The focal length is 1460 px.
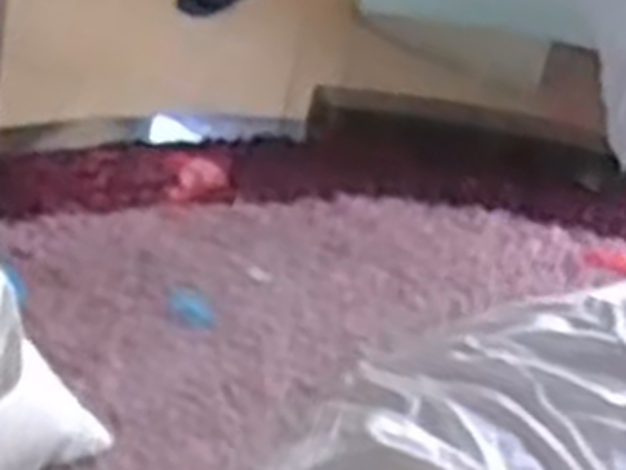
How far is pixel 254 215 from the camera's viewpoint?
8.437 feet

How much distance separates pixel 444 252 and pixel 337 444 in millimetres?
1180

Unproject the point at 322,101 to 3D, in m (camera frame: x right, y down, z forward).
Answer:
(0.018, -0.251, 2.741)

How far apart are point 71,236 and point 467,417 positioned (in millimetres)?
1105

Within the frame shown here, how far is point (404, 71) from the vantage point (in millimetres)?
2944

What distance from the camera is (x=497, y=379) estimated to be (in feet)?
5.016

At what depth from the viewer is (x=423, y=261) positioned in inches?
99.34

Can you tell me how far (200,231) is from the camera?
2503mm

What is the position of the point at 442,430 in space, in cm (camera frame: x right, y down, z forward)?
(12.6, 19.1, 145.5)

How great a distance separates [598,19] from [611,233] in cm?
39.5

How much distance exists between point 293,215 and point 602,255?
0.559m

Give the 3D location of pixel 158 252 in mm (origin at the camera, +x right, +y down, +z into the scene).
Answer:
(-258, 28, 2434)

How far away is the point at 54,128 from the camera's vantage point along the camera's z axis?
9.265 ft

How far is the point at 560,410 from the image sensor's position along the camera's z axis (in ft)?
4.946

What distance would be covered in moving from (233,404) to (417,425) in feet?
2.529

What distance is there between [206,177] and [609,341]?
1.174m

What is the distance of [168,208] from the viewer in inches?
99.85

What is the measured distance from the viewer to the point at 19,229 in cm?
240.8
